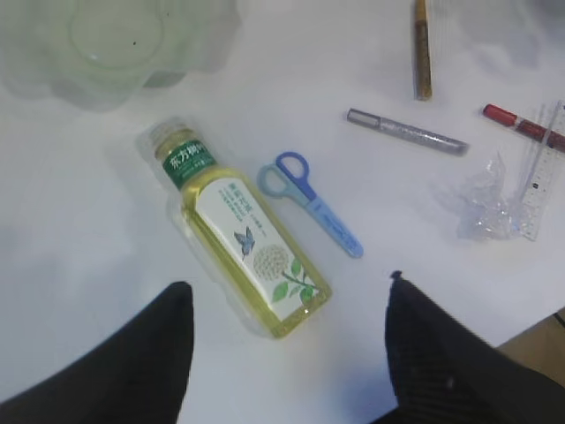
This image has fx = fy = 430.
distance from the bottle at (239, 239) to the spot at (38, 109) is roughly 241 mm
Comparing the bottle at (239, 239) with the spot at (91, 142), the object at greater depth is the spot at (91, 142).
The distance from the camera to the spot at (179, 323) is 104 mm.
